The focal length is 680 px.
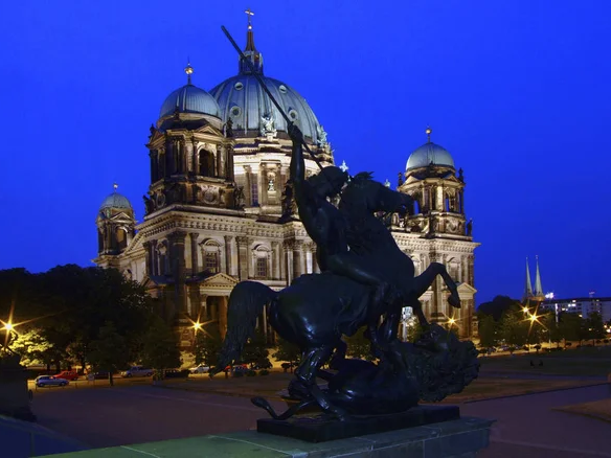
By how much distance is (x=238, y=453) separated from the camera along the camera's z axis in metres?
7.69

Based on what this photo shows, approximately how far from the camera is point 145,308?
6201cm

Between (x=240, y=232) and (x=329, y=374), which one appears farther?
(x=240, y=232)

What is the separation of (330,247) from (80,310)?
4963cm

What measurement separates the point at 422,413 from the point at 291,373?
47.9m

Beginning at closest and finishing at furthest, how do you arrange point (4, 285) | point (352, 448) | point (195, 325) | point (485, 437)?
point (352, 448) → point (485, 437) → point (4, 285) → point (195, 325)

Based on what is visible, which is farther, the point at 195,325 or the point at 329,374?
the point at 195,325

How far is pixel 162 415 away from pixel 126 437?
19.8 feet

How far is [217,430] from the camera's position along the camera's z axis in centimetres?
2289

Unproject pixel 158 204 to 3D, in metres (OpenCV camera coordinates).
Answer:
(-15.99, -2.67, 74.10)

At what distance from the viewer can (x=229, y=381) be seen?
4840 cm

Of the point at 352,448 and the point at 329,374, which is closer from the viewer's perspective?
the point at 352,448

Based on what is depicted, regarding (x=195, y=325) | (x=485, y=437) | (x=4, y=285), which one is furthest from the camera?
(x=195, y=325)

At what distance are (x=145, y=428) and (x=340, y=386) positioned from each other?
55.5 feet

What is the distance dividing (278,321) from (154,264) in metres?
67.7

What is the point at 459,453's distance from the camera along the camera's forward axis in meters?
9.22

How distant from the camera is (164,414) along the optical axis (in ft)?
93.2

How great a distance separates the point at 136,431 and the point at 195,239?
4936cm

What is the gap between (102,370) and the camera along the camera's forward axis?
51.1 meters

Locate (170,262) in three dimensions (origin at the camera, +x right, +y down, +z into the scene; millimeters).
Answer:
(-14176, 3557, 71291)

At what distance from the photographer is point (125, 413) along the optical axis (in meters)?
29.1

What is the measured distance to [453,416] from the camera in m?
9.86

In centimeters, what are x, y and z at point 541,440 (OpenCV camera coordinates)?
(686, 616, 1984)
